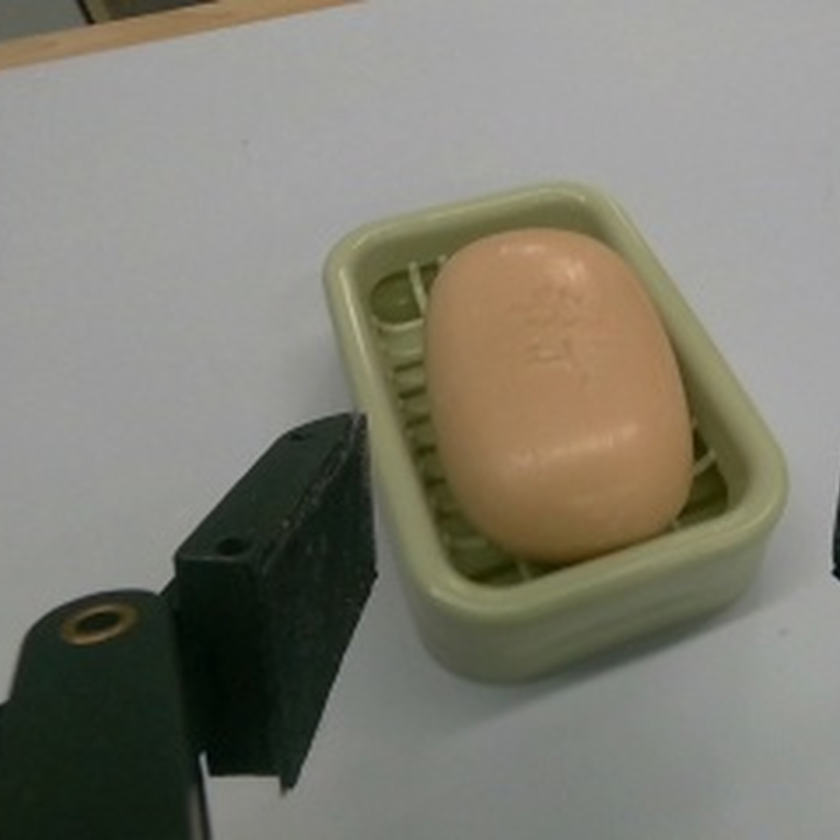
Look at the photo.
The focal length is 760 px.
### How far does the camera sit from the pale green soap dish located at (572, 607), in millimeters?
It's 148 mm away.

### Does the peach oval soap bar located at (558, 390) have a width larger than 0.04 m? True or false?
True

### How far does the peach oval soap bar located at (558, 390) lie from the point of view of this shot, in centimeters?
Looks like 16.0 cm.

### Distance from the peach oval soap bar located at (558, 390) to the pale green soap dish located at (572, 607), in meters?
That's roughly 0.044 m.

